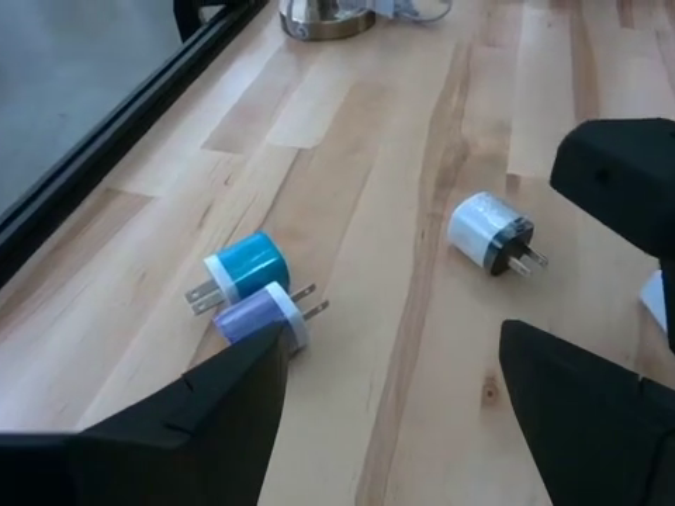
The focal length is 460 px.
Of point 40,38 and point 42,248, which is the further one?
point 40,38

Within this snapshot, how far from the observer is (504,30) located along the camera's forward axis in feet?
1.387

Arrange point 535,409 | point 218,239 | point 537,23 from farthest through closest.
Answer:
point 537,23, point 218,239, point 535,409

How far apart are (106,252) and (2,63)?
8.840 feet

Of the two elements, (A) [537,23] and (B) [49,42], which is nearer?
(A) [537,23]

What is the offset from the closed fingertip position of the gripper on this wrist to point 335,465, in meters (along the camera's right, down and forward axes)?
(-0.016, 0.070, 0.082)

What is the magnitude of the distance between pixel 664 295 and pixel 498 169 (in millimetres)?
134

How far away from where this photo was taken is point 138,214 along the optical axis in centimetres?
30.3

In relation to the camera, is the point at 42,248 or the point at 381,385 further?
the point at 42,248

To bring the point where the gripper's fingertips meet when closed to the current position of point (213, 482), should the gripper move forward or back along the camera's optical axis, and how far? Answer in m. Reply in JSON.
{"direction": "back", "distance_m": 0.044}

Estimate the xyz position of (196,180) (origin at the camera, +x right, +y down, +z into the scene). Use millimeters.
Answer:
(-97, -50, 319)

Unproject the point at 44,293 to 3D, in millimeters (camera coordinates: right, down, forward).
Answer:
(-168, 23, 267)

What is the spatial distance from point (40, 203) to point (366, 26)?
0.323m

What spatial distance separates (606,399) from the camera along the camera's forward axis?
6.6 cm

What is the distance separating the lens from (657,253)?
12.6cm

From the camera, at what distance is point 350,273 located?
0.838ft

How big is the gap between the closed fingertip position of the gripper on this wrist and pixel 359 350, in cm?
11.9

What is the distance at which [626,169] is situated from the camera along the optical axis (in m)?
0.134

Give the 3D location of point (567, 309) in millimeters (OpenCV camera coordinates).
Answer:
(118, 29, 228)

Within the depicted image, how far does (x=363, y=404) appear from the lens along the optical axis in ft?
0.679

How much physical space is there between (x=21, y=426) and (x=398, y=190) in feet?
0.776

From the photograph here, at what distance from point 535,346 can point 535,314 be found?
0.504ft

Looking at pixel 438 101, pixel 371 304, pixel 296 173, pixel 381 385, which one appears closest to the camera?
pixel 381 385

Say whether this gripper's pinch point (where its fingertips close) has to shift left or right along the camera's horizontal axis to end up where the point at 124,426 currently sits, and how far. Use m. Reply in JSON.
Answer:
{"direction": "left", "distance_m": 0.043}

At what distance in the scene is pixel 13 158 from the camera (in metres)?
1.791

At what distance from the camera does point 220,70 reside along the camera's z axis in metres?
0.415

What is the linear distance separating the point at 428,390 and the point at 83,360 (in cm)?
17.4
